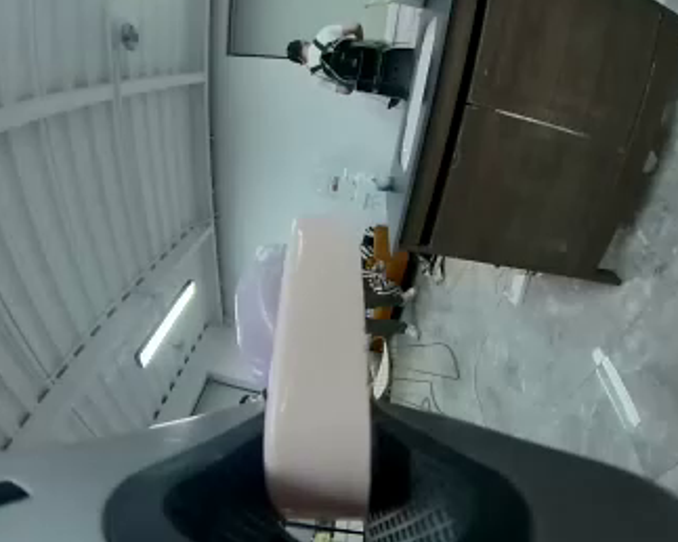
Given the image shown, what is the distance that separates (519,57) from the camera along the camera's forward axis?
1.864 feet

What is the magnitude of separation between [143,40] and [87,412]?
11.395ft

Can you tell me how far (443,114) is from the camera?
2.141 feet

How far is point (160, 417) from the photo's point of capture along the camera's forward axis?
3.87 metres

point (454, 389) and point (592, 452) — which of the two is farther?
point (454, 389)

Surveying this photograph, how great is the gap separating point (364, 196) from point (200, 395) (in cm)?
376.7

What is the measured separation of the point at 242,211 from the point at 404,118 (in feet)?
11.57

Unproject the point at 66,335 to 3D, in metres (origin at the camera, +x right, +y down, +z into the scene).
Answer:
(-2.195, 0.554, 2.065)

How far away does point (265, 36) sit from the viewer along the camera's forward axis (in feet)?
9.74

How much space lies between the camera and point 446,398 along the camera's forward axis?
211.7 cm

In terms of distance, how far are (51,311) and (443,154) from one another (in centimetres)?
275.3

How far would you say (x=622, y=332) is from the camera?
0.82 meters

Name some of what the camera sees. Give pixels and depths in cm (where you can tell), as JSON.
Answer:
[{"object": "soap dish", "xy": [318, 345]}, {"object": "vanity", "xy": [555, 112], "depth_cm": 62.1}]

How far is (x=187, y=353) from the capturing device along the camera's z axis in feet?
15.07

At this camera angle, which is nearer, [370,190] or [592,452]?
[592,452]

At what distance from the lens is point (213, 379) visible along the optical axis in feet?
15.41

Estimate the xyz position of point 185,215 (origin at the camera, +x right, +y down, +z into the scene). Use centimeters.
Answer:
(-198.0, -70.3, 378.9)

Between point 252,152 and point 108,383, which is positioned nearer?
point 108,383
